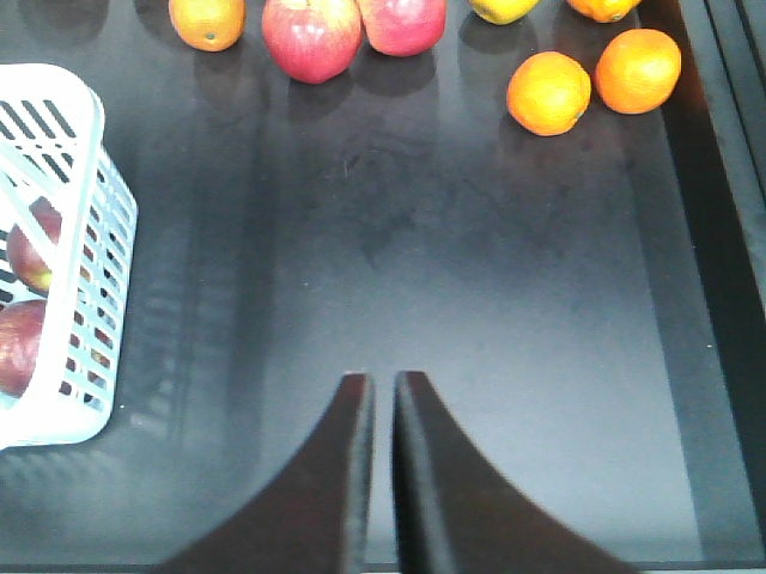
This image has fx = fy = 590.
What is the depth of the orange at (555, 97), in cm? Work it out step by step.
Real span ≈ 7.0 cm
Opposite edges: (516, 71), (581, 114)
Span in pixels = √((581 - 516)² + (114 - 71)²) = 78 px
Distance from the camera = focal length · real span / span in pixels = 590 · 7.0 / 78 = 52.9 cm
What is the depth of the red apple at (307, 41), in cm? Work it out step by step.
Real span ≈ 9.1 cm
Opposite edges: (265, 41), (360, 41)
Span in pixels = 360 - 265 = 95 px
Distance from the camera = focal length · real span / span in pixels = 590 · 9.1 / 95 = 56.5 cm
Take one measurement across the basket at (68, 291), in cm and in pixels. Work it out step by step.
Real span ≈ 27.2 cm
Opposite edges: (68, 72), (68, 443)
Span in pixels = 443 - 72 = 371 px
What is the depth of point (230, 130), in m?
0.589
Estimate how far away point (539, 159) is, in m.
0.569
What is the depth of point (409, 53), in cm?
59.2
